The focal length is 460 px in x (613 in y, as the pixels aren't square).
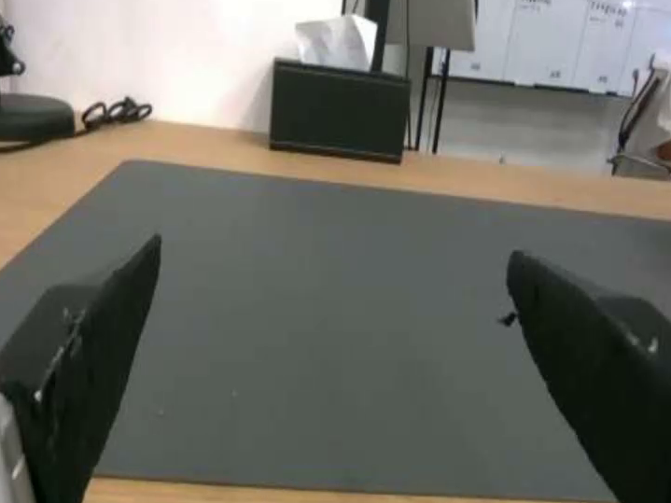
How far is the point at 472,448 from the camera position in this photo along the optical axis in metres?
0.21

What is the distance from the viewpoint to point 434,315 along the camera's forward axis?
31.2 cm

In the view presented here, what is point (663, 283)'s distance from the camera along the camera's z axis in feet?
1.37

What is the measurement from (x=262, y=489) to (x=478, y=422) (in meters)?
0.11

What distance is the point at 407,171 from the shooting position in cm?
66.0

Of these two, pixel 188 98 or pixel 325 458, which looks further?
pixel 188 98

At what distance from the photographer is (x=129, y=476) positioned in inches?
6.66

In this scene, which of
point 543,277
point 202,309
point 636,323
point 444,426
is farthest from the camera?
point 202,309

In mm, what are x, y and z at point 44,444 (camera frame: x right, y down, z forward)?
(-50, 25, 73)

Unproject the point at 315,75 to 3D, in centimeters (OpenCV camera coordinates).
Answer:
(-2.9, -18.8, 65.1)

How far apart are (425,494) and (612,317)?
0.370 feet

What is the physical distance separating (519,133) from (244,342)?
3.28 meters

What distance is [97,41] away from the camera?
28.33 inches

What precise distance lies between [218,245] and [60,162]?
0.26 meters

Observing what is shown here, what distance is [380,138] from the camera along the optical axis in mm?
685

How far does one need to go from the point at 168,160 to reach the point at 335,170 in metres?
0.22

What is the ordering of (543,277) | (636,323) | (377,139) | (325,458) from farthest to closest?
(377,139), (325,458), (543,277), (636,323)

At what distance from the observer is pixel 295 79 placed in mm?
649

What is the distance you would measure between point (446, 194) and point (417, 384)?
1.191 ft

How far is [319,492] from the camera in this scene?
18.0 cm

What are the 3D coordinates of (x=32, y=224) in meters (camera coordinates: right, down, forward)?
(-0.244, -0.017, 0.344)

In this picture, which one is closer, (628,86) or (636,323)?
(636,323)

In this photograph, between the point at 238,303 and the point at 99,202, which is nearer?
the point at 238,303
